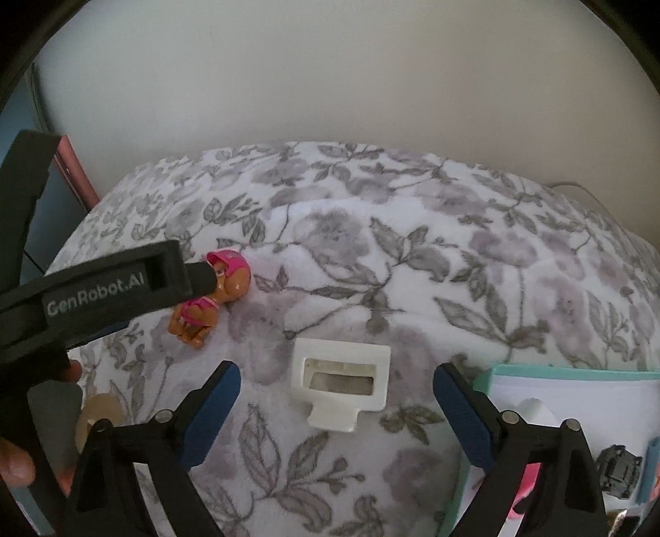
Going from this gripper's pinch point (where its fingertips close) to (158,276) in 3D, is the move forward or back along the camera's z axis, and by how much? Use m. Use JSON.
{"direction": "back", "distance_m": 0.060}

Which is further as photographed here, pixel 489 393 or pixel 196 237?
pixel 196 237

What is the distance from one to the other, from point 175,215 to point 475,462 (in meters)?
0.382

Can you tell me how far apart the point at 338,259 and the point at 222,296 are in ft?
0.302

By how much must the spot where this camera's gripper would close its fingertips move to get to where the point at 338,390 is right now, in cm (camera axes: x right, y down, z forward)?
(0.2, 2.2, 1.4)

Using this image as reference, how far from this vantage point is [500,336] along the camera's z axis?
0.147m

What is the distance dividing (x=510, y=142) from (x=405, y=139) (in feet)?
0.503

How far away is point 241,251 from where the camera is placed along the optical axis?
0.209 m

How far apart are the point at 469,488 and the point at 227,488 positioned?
0.476ft

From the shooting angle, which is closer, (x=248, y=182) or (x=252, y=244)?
(x=252, y=244)

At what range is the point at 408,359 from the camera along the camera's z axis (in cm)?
14.7

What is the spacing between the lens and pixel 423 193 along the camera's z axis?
0.777 feet

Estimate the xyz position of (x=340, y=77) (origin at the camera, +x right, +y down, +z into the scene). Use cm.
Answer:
(0.8, -29.8, 26.1)

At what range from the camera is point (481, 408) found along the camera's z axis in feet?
0.233

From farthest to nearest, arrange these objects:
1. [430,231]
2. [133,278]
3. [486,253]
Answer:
[430,231] > [486,253] > [133,278]

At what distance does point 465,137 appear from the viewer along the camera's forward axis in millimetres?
266

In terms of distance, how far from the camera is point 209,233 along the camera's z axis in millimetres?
246

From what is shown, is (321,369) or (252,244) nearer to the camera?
(321,369)

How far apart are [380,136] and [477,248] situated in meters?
0.232

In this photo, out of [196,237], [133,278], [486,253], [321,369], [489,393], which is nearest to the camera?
[133,278]

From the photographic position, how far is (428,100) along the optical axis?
24.8 cm

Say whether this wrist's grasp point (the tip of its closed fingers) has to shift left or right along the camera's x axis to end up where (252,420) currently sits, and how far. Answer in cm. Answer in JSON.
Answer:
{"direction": "left", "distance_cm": 5.2}

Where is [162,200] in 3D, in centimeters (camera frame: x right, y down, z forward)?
(-28.1, -14.9, 32.6)

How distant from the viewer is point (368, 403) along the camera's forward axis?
4.66 inches

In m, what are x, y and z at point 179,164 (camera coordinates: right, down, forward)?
(-0.319, -0.262, 0.406)

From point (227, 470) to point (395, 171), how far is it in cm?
32.0

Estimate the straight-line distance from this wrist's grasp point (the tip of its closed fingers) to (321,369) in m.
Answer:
0.012
